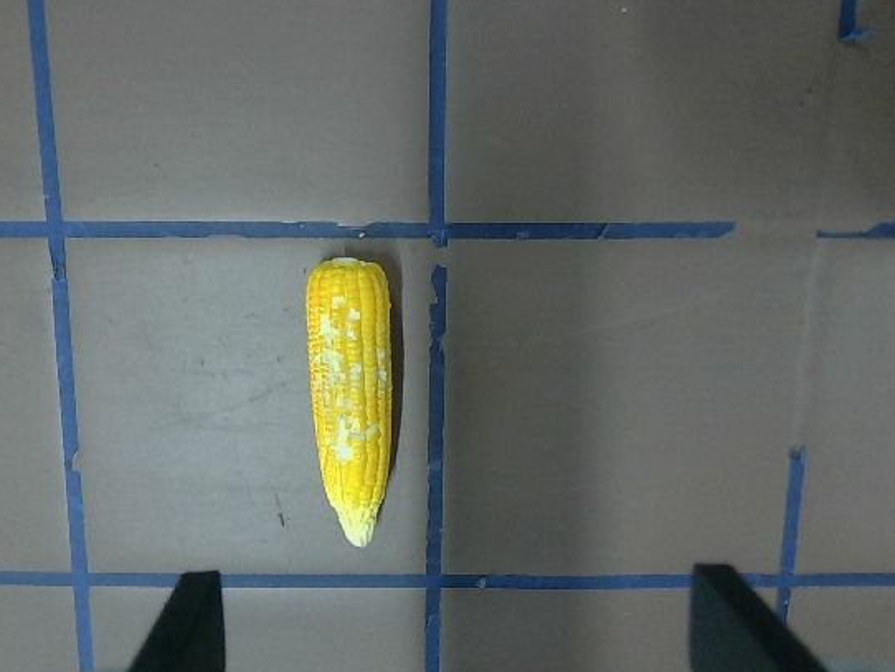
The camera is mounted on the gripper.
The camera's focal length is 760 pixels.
The corn is roughly 0.05m across.
The distance between the lens and the corn is 0.45m.
Tip to tip, the corn measures about 0.19m.
